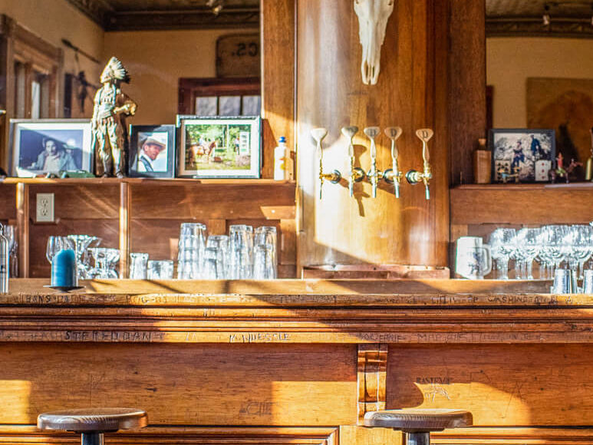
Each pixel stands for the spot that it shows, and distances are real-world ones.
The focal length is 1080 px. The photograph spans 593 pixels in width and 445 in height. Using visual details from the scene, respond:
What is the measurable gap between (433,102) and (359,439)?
7.83ft

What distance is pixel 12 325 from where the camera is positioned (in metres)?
2.53

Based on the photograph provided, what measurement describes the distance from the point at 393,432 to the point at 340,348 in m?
0.23

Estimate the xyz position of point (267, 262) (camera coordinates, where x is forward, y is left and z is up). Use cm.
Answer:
(453, 12, -16)

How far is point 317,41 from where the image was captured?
15.1 ft

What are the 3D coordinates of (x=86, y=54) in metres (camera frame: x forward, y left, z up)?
(5.03, 0.95, 0.77)

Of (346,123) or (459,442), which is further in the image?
(346,123)

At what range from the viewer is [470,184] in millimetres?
4695

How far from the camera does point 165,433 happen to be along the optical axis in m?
2.53

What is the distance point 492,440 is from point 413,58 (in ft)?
7.80

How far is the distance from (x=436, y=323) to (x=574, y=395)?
14.6 inches

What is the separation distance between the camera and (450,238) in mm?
4683

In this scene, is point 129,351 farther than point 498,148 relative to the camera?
No

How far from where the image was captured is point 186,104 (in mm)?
4941

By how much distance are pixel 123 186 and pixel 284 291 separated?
0.85 meters

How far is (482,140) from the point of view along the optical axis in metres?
4.70

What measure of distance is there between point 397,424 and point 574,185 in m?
2.70

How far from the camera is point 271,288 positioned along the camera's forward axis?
437 centimetres

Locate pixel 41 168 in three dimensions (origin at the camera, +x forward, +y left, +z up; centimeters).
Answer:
(484, 111, 24)

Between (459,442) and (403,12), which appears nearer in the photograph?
(459,442)

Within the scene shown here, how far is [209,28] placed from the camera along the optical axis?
5023 mm
